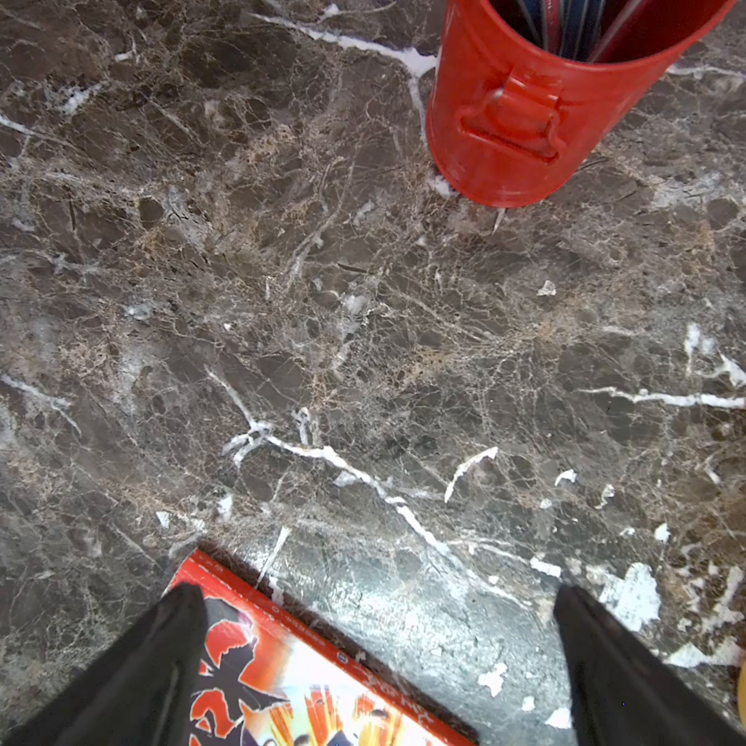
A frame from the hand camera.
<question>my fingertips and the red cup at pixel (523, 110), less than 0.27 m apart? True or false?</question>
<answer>true</answer>
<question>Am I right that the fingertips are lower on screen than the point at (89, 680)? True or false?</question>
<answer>false</answer>
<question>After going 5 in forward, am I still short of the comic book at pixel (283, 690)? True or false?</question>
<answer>false</answer>
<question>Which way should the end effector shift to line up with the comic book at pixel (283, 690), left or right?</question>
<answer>left</answer>
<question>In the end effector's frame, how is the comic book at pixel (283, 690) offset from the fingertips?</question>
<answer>left: 0.053 m, then down: 0.167 m, then forward: 0.071 m</answer>
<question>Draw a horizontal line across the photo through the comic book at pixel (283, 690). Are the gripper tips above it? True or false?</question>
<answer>true</answer>
